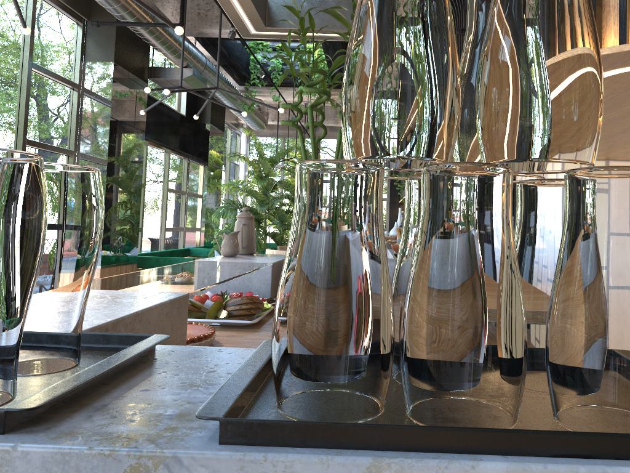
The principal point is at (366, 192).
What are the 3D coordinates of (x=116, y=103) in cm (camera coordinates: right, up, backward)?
(-313, 112, -683)

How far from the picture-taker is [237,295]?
1.80 metres

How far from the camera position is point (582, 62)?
1.39ft

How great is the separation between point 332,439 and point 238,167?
577 inches

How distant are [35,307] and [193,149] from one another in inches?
418

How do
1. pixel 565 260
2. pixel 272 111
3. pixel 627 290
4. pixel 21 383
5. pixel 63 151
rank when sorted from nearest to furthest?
pixel 627 290, pixel 565 260, pixel 21 383, pixel 63 151, pixel 272 111

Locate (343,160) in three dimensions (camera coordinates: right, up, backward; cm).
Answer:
(-2, 3, -44)

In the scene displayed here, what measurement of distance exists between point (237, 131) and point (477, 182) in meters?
14.4

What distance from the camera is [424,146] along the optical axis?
17.2 inches

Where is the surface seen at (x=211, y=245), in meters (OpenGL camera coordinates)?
(-3.15, -1.07, -11.06)

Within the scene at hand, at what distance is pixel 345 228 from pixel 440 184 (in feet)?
0.28

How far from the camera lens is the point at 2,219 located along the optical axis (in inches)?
16.7

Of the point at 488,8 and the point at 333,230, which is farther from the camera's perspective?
the point at 488,8

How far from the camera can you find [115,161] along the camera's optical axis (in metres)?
6.85

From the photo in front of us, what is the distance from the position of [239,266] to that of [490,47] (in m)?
1.65

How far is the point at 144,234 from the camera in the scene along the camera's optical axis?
8865 millimetres

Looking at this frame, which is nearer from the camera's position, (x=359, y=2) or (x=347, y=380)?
(x=347, y=380)

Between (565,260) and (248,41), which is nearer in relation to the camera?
(565,260)

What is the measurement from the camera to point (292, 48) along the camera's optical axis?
10.9 metres

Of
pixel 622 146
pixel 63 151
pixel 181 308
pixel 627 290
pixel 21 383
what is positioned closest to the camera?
pixel 627 290

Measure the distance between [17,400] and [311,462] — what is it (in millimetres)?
271

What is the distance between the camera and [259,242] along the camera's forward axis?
33.9 ft

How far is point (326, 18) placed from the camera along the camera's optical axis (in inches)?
105
